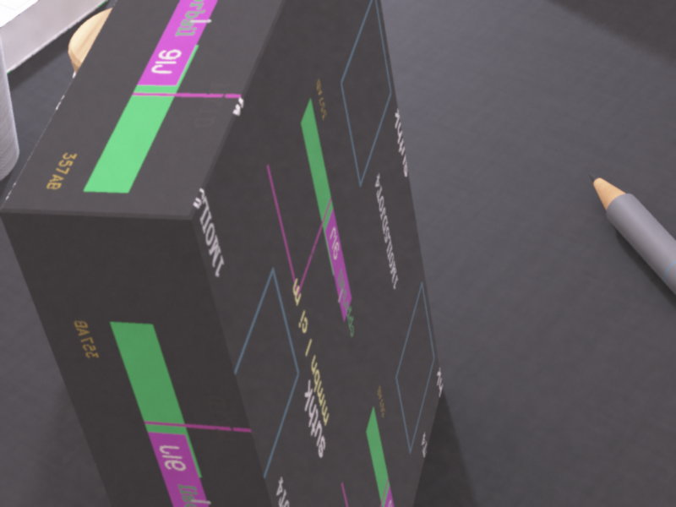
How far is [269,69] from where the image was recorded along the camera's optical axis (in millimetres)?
490

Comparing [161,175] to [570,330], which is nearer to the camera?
[161,175]

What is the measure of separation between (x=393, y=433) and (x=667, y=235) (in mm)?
196

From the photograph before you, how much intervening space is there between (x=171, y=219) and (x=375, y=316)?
8.07 inches

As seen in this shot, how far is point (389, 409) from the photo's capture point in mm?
656

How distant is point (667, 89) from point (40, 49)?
1.256 ft

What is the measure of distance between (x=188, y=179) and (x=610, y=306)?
1.233 ft

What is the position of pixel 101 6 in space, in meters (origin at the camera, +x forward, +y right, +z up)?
(1.038, -0.149, 0.156)

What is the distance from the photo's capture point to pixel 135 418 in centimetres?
49.6

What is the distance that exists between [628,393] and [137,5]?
1.068 feet

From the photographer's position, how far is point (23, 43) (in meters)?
1.002

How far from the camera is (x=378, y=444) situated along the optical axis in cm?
64.0

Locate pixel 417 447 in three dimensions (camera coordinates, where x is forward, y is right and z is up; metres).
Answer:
(0.709, 0.034, -0.083)

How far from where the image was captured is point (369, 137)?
0.607m

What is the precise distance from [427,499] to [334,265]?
6.98 inches

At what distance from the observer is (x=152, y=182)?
44.5cm

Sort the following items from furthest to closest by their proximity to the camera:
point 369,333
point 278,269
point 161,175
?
1. point 369,333
2. point 278,269
3. point 161,175

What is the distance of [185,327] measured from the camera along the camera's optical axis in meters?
0.462

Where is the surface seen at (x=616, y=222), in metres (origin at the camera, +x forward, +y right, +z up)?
(0.803, 0.136, 0.015)

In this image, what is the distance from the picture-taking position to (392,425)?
66.2 cm

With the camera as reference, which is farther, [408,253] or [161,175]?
[408,253]

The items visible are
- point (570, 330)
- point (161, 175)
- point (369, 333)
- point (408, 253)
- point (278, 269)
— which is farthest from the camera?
point (570, 330)
